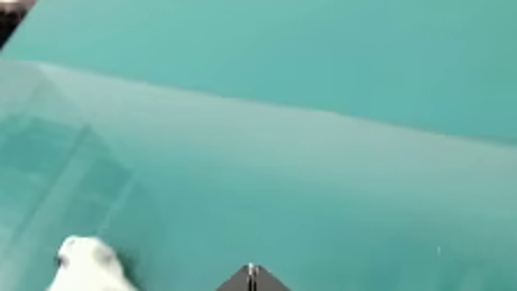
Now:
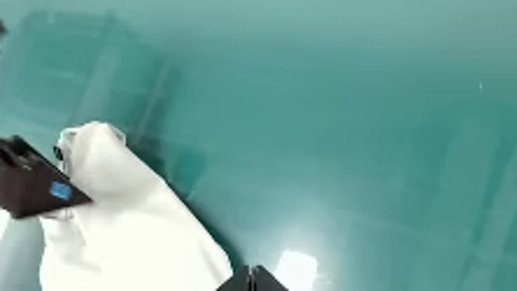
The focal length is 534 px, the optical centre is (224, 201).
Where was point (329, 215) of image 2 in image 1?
out of view
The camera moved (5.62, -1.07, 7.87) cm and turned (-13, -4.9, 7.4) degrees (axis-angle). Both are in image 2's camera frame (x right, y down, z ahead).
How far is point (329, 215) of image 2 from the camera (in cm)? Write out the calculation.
Match in image 1: out of view, so can't triangulate
Depth ~ 49.5 cm
